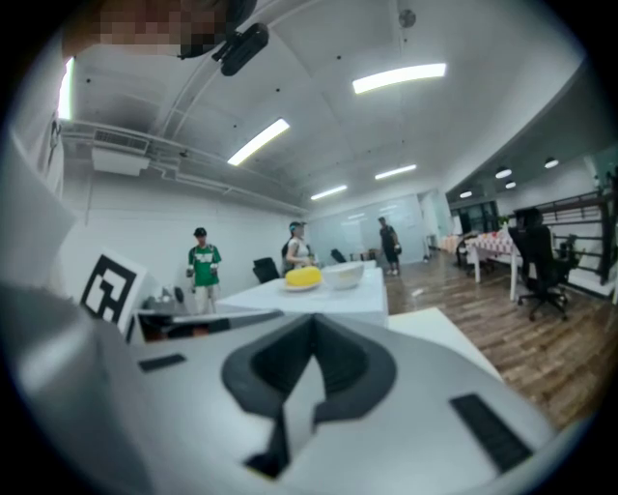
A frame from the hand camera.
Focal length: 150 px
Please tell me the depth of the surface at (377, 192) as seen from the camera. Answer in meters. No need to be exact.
5.0 meters
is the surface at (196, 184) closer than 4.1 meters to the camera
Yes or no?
yes
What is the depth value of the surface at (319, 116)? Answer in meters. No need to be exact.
2.5 meters
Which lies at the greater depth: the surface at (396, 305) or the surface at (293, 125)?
the surface at (293, 125)
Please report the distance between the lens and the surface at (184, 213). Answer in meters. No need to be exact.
2.4 meters
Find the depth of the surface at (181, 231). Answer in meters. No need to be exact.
2.3 meters
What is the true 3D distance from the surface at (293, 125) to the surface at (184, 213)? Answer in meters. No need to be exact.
2.9 meters
